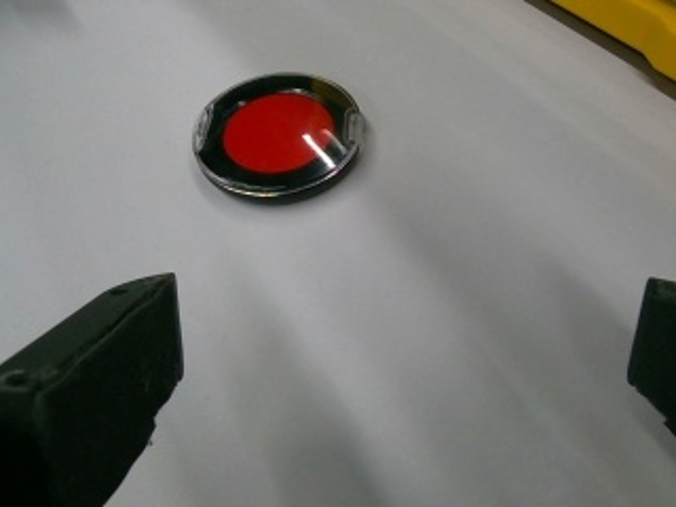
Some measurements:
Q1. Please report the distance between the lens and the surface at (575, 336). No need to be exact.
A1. 5 in

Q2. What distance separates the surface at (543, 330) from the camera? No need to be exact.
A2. 5 in

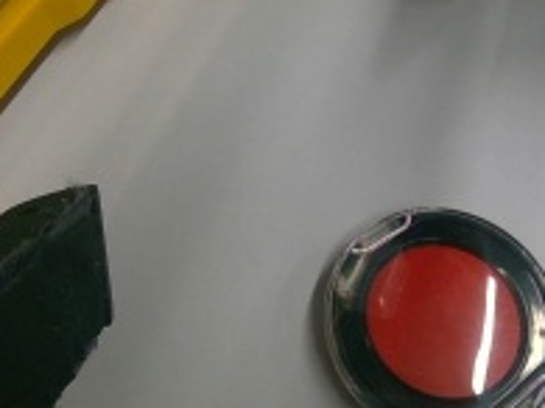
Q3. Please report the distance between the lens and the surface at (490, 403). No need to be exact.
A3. 6 in

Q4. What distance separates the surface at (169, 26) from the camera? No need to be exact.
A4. 9 in

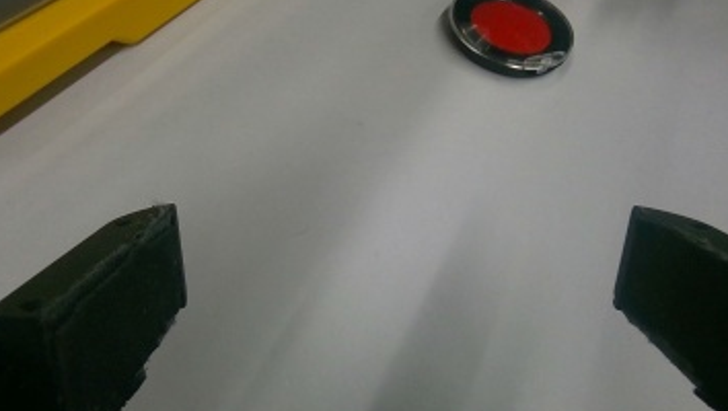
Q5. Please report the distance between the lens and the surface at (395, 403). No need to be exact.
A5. 5 in

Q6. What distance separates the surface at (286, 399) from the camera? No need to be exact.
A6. 5 in

